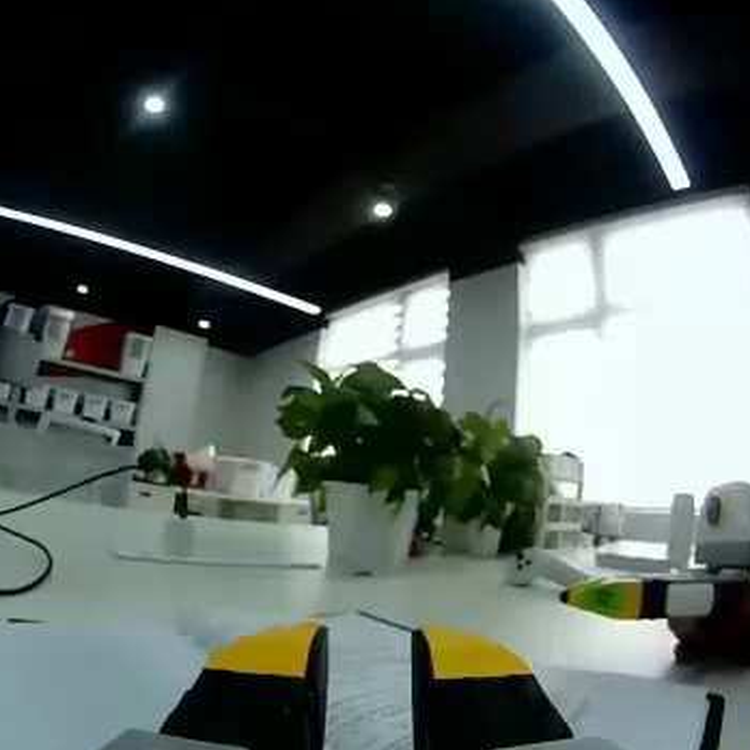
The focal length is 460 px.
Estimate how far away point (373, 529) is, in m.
0.65
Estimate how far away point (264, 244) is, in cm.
352.3
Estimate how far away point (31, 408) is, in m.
3.86
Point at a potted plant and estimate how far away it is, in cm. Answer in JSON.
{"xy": [371, 438], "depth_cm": 66.3}
